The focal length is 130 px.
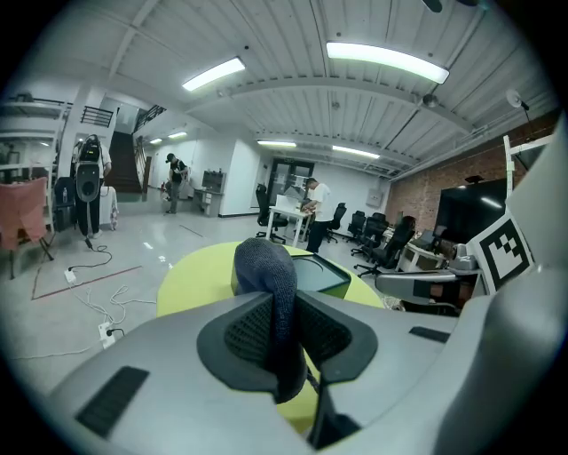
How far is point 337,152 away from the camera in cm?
414.9

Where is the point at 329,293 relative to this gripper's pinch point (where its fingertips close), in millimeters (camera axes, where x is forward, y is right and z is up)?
(144, 90, -89)

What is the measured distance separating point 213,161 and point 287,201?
3.143 m

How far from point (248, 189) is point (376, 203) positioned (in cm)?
509.6

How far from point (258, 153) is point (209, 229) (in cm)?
350.4

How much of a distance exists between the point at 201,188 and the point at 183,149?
204.5 cm

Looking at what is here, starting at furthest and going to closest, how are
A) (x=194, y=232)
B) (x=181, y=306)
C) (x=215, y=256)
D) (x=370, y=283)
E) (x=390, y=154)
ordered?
1. (x=390, y=154)
2. (x=194, y=232)
3. (x=370, y=283)
4. (x=215, y=256)
5. (x=181, y=306)

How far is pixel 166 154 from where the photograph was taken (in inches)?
168.97

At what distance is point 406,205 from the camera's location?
3138 mm

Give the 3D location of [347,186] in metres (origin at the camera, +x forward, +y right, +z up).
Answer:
(5.057, 2.630, 1.592)

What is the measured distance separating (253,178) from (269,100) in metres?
2.807

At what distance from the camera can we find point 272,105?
2.401m

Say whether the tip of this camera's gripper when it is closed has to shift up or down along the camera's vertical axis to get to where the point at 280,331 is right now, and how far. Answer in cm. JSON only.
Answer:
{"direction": "down", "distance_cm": 2.8}

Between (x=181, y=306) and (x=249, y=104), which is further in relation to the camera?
(x=249, y=104)

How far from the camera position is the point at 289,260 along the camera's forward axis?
103mm

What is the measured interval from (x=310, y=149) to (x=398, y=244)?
159.95 inches

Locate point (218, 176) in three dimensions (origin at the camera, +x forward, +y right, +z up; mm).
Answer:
(3641, -1880, 1445)

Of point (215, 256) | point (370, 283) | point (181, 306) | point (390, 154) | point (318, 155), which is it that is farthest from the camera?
point (318, 155)

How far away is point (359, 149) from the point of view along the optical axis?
3.153m

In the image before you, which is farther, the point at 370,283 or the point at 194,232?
the point at 194,232

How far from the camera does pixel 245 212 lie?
4.897 metres

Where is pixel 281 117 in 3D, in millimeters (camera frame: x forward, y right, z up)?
(2889, -20, 2727)

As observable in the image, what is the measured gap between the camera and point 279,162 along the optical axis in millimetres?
5372

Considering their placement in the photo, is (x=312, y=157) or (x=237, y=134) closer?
(x=237, y=134)

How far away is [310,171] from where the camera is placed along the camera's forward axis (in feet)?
16.811

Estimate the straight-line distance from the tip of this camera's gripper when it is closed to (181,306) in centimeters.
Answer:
23.5

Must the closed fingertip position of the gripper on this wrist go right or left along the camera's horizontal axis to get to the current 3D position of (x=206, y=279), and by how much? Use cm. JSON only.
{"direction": "left", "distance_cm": 19.5}
